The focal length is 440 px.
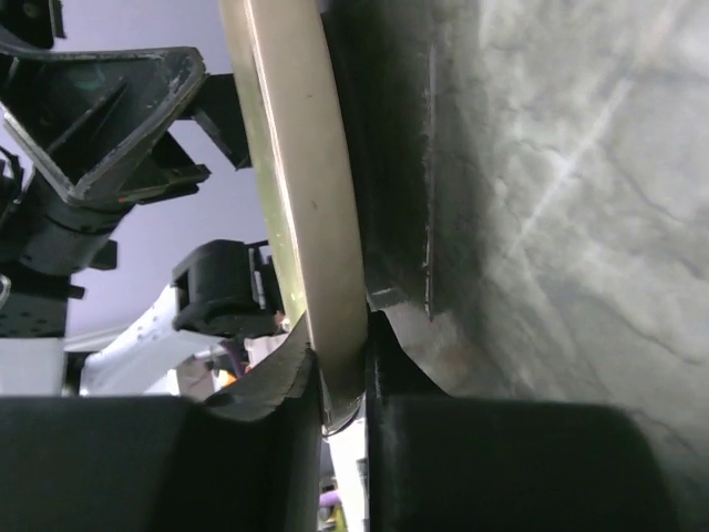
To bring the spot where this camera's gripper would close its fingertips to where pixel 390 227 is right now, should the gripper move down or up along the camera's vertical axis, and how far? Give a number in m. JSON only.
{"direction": "up", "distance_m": 0.033}

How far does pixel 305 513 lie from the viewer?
0.10 m

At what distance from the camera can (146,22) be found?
1.686 ft

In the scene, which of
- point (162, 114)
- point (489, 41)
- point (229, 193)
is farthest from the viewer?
point (229, 193)

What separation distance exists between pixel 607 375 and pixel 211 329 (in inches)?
15.10

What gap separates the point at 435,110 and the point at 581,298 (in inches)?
2.22

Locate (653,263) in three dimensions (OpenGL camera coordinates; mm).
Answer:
(32, 0, -48)

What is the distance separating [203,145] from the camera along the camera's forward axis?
616 mm

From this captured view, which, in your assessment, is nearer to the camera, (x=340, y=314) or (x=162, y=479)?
(x=162, y=479)

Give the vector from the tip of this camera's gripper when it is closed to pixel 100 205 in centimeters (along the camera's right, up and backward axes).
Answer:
(-15.5, 5.4, -11.5)

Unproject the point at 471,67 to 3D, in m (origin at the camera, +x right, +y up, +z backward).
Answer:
(0.019, 0.035, -0.078)

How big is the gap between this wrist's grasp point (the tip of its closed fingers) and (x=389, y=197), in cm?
4.8

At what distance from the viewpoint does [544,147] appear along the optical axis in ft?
0.20

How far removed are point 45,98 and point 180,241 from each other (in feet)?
1.70

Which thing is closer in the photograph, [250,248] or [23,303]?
[23,303]

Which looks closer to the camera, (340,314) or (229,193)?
(340,314)

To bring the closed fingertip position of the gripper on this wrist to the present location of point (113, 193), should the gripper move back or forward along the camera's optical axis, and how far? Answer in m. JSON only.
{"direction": "forward", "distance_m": 0.058}

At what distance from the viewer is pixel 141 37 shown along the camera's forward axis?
1.708 feet

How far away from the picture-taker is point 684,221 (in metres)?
0.04

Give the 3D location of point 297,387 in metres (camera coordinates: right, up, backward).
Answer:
(-0.013, -0.024, -0.085)

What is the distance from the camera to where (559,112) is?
0.06 meters

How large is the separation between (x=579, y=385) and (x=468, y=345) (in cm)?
4.9

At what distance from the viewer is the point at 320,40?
0.283 feet

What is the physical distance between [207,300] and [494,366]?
32.1 centimetres

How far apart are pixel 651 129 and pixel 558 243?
2.3 centimetres

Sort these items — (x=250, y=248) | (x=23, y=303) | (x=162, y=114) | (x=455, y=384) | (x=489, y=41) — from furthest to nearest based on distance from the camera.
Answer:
(x=250, y=248) → (x=23, y=303) → (x=162, y=114) → (x=455, y=384) → (x=489, y=41)

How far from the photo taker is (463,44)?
78mm
